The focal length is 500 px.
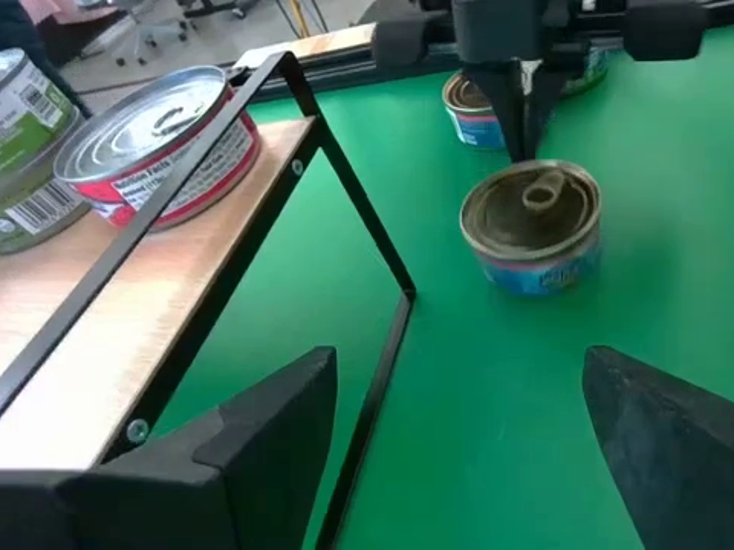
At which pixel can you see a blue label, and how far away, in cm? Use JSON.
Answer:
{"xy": [531, 229], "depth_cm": 30.0}

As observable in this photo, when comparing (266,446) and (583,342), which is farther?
(583,342)

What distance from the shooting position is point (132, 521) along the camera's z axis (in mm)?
44

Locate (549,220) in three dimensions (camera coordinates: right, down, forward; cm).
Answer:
(11.3, -3.4, 29.7)

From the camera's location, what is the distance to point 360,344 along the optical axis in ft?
1.098

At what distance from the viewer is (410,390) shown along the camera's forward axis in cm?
29.6

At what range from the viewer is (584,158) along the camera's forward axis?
0.368m

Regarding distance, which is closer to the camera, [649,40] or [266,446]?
[266,446]

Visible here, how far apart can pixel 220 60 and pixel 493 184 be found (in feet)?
11.643

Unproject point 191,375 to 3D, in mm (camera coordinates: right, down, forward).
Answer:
(-128, 74, 380)

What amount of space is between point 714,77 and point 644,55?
18.4cm

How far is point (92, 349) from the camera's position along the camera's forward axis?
0.190m

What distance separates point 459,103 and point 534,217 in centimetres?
15.7

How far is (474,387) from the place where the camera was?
0.921ft

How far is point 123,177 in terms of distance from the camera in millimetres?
208

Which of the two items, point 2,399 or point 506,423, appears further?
point 506,423

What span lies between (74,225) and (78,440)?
0.145 m

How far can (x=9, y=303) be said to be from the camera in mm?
237
